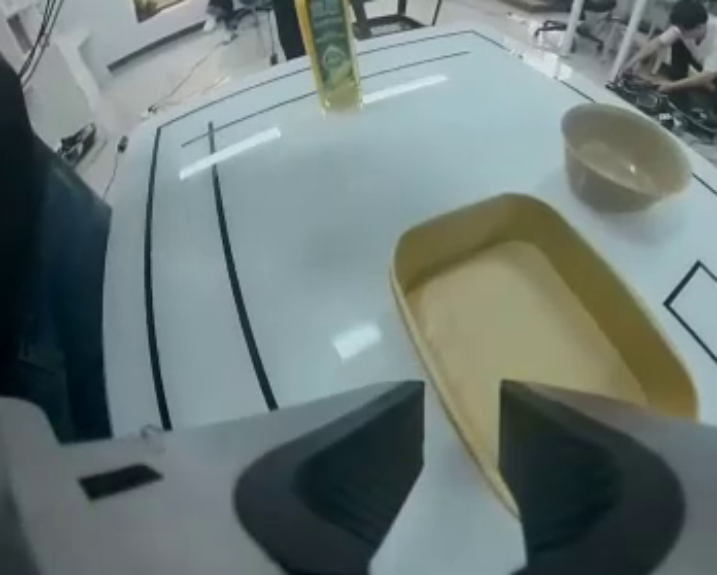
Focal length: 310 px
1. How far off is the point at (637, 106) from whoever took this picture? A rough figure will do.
The point at (637, 106) sits about 1.26m away.
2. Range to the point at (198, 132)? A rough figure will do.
I'd estimate 0.35m.
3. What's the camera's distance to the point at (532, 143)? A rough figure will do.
Its depth is about 0.25m.
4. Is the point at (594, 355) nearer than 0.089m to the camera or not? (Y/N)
N
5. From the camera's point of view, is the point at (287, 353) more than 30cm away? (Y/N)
N
